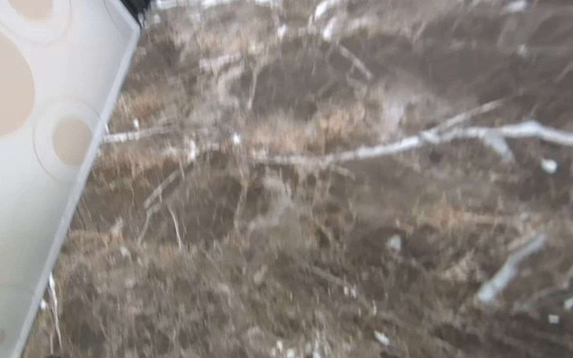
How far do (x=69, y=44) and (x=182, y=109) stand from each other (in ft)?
0.643

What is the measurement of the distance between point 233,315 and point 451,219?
0.140 meters

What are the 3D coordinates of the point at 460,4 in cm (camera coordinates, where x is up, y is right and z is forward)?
(11.1, 11.4, 25.3)

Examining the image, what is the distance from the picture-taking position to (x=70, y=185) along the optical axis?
1.144ft

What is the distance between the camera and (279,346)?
188 mm

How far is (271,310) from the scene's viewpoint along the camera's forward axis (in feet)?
0.650

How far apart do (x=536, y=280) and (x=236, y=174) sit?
17.9 cm

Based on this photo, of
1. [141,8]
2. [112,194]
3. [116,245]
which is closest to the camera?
[116,245]

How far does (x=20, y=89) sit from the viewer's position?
0.293 m

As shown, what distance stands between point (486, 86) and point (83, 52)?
0.415 m

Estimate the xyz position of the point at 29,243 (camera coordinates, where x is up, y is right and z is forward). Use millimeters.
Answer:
(-68, -291, 301)

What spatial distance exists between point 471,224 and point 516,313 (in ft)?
0.143

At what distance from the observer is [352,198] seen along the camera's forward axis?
8.47 inches

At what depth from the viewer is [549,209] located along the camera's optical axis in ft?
0.617

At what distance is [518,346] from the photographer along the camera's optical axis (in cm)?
16.7

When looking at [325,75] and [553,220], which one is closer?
[553,220]

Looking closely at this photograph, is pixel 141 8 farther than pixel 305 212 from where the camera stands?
Yes

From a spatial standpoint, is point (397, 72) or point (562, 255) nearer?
point (562, 255)

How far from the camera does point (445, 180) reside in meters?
0.206

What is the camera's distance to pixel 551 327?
0.550ft

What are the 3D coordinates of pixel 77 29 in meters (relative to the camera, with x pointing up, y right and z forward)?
(0.177, -0.262, 0.357)

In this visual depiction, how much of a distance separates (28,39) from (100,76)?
0.095 metres

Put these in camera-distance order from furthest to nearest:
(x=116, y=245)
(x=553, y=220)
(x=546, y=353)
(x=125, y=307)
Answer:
(x=116, y=245), (x=125, y=307), (x=553, y=220), (x=546, y=353)
